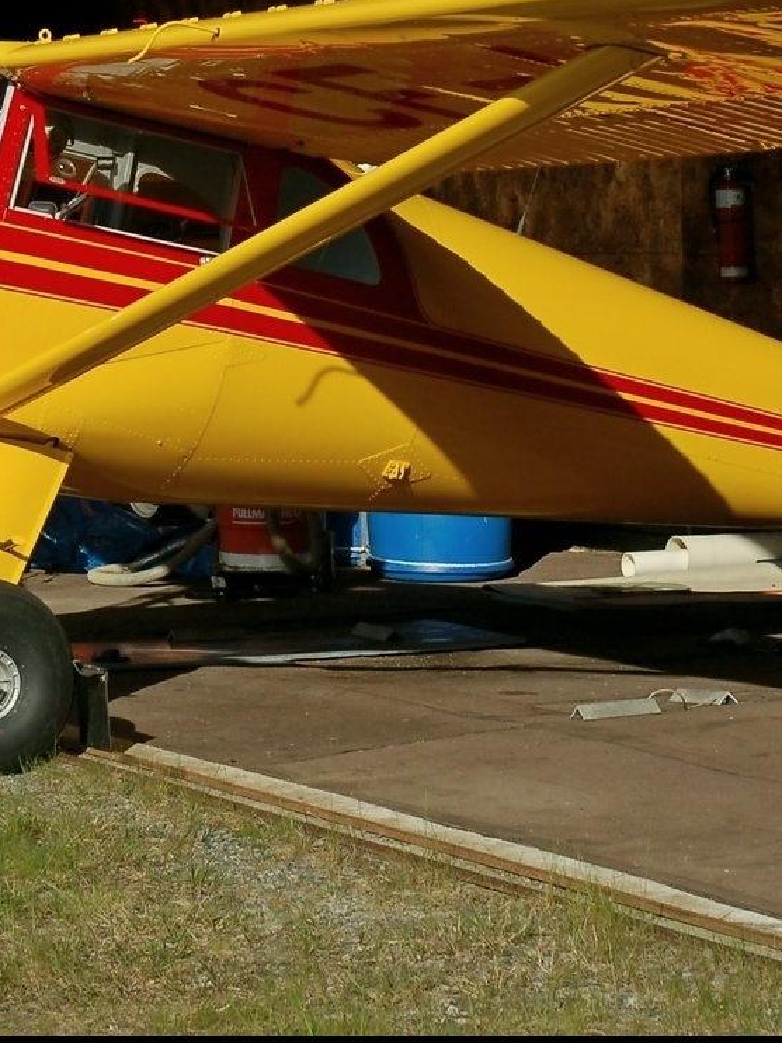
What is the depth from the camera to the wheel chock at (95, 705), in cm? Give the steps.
Opposite edges: (89, 663), (94, 749)
Physical span across the line of sight ≈ 29.0 cm
Span in pixels = sqrt((94 - 89)^2 + (749 - 663)^2) = 86 px
Focal length ≈ 2190 px
Distance from the camera = focal length * physical span / span in pixels = 2190 * 29.0 / 86 = 738.5 cm
